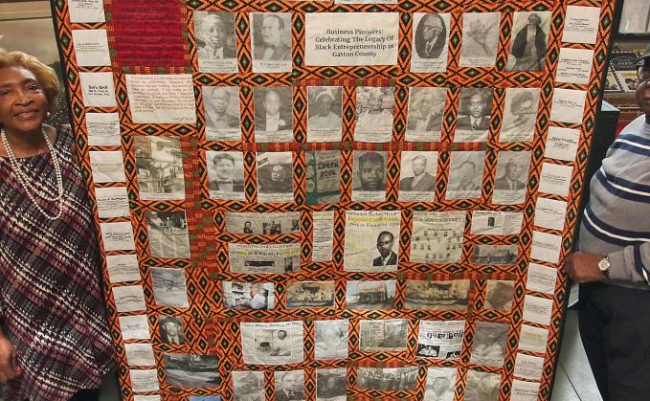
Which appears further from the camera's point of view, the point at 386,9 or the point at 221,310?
the point at 221,310

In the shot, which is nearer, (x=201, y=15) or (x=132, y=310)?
(x=201, y=15)

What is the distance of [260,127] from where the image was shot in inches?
78.5

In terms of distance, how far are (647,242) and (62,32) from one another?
188 centimetres

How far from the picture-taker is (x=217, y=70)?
1.93 meters

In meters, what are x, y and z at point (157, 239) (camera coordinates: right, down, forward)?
(-0.57, 0.14, 2.13)

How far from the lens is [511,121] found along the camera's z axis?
1972mm

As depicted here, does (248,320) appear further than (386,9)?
Yes

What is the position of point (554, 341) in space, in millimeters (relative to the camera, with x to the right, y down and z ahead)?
(851, 522, 2226)

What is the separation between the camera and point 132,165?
204 centimetres

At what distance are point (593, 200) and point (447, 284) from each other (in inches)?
22.7

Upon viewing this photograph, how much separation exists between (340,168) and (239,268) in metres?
0.51

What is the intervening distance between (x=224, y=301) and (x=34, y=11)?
1429mm

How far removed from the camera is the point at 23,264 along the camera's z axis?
1914 millimetres

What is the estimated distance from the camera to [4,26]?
255 centimetres

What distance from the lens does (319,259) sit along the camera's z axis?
217 centimetres

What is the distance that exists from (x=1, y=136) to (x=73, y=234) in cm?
36

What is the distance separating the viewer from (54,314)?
6.63 feet

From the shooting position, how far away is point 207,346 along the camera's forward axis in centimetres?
230

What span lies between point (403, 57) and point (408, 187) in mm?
428

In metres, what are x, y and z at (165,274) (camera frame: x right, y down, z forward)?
(-0.56, 0.26, 2.19)
